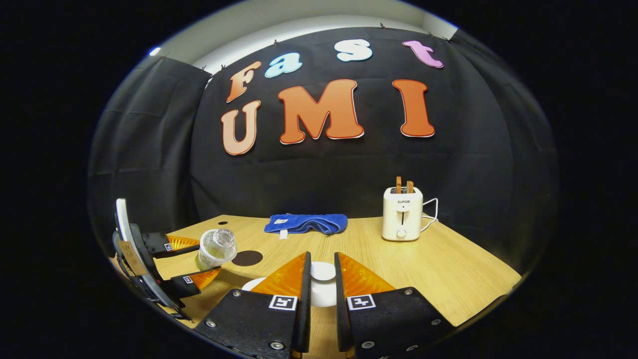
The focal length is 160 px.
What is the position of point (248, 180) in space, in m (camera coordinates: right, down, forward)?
(-0.352, -0.017, 0.729)

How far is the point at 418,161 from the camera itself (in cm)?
51.7

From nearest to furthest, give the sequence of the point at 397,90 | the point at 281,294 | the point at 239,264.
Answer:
the point at 281,294
the point at 239,264
the point at 397,90

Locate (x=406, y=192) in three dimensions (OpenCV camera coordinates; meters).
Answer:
(0.264, 0.031, 0.437)

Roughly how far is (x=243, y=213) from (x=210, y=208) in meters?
0.308

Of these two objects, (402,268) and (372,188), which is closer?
(402,268)

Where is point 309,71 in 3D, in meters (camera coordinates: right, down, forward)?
(-0.053, -0.617, 0.580)

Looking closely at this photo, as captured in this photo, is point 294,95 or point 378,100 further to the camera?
point 294,95

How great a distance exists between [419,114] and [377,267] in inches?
23.66

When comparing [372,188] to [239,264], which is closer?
[239,264]

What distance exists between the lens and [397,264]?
28.7 cm

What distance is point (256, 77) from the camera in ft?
2.186

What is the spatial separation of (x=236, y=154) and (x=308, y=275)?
0.793 metres

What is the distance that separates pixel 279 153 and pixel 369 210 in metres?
0.475

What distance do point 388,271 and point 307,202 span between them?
0.478m

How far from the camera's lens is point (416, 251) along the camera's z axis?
1.048 feet

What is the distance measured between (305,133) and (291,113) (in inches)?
5.18

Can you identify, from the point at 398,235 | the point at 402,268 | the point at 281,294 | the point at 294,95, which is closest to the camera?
the point at 281,294

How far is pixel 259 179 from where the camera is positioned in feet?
2.345

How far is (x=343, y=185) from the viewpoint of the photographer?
24.77 inches

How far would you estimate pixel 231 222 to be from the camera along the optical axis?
27.20 inches

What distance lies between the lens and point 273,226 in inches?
24.09

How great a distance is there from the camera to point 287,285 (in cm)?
8.9
